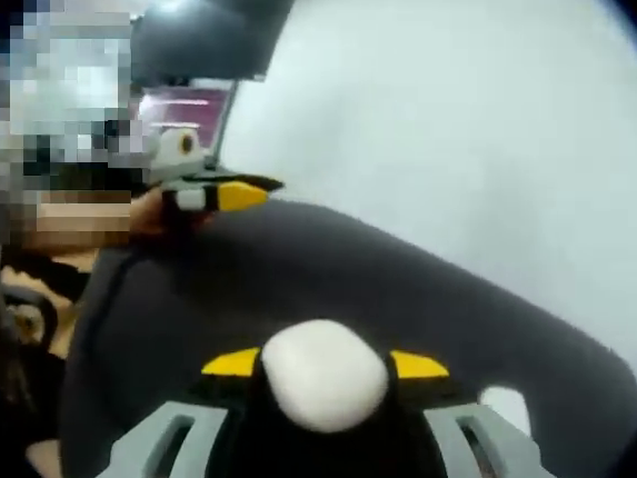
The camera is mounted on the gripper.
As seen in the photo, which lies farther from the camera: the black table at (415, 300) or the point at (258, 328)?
Looks like the black table at (415, 300).
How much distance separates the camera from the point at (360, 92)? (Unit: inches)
Maybe 30.3 inches.
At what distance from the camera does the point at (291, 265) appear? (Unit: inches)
12.6 inches from the camera.
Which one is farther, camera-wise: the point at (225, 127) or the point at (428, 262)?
the point at (225, 127)
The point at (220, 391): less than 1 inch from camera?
no
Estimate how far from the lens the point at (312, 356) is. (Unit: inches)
I'd estimate 3.5 inches.
